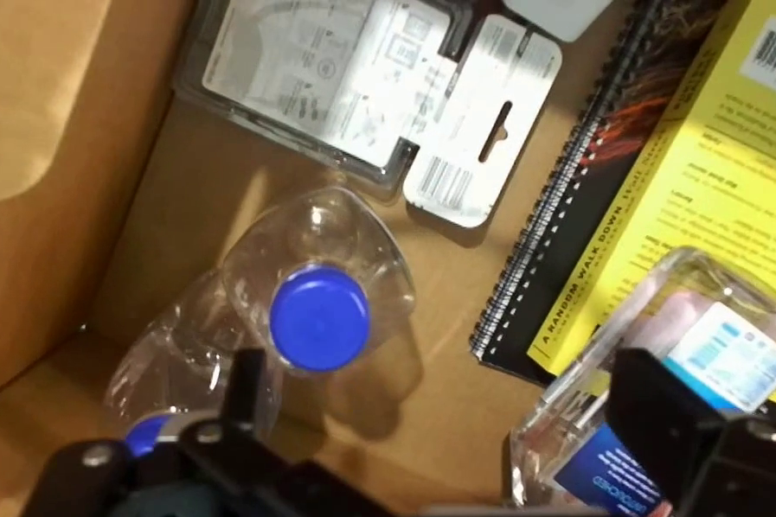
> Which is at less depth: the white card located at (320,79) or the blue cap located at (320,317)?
The blue cap.
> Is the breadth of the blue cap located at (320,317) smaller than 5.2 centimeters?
Yep.
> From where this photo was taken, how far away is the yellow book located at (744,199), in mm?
311 millimeters.
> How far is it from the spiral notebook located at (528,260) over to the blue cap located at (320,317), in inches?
8.0 inches.
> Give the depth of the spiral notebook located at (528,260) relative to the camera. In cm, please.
35.5 centimeters.
